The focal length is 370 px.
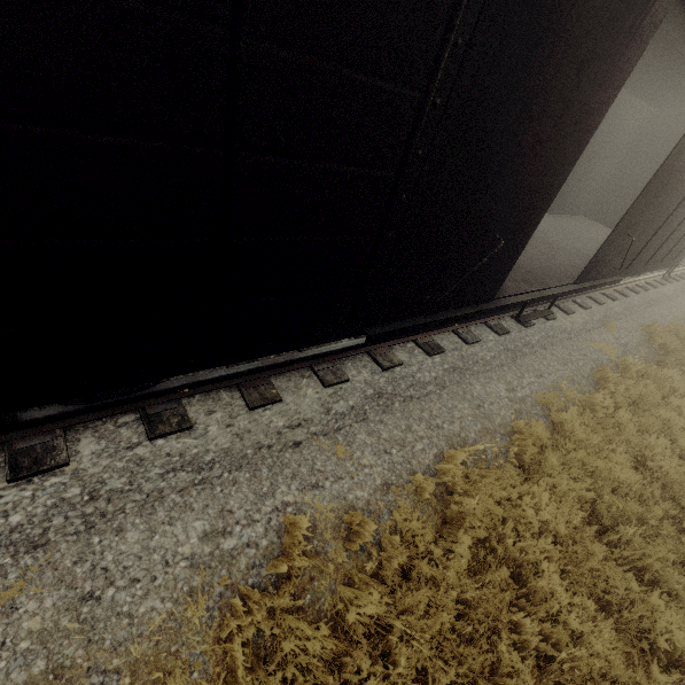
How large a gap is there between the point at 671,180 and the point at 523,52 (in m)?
5.55

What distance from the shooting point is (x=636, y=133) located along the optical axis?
452 inches

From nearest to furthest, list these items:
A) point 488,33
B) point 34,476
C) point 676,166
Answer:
point 488,33 < point 34,476 < point 676,166

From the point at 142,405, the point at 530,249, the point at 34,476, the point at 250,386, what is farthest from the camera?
the point at 530,249

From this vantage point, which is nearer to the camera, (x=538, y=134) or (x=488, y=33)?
(x=488, y=33)

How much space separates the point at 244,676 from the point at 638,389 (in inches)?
331

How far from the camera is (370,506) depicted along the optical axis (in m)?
3.95

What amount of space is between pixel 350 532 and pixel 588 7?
4.91 metres

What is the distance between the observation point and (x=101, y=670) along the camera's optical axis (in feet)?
8.26

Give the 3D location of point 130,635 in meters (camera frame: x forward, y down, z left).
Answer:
(2.66, 2.13, 1.54)

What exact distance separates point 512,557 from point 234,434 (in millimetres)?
3436

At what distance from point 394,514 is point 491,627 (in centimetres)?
133

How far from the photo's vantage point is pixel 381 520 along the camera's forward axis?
3933 millimetres

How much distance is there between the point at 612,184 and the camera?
12.4 m

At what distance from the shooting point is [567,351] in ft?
25.6

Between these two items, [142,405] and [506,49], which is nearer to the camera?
[506,49]

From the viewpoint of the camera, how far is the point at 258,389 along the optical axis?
4.43 metres

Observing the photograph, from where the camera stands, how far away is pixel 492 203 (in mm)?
3715

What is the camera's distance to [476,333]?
705 centimetres

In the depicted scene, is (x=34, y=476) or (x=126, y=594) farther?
(x=34, y=476)

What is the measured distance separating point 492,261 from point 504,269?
423mm

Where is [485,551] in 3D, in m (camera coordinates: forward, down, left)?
(4.35, 2.53, -1.74)

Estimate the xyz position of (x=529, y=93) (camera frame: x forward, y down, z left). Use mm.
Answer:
(3020, -2035, -1535)
